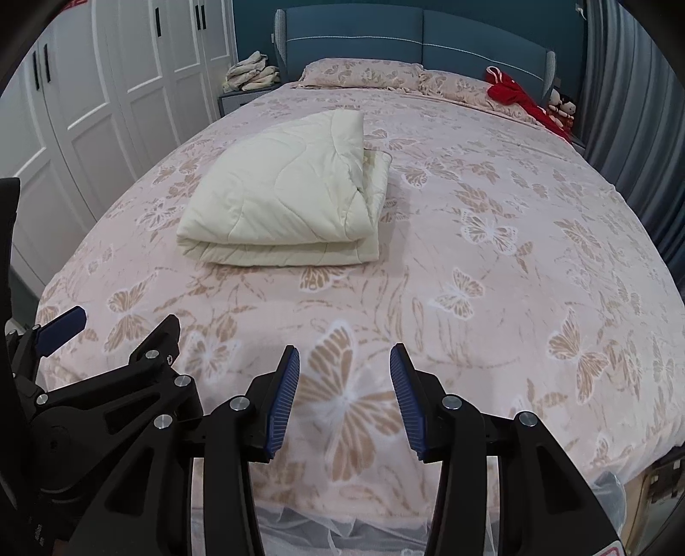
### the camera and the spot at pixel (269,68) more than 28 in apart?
yep

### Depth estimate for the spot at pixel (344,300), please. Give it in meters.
0.307

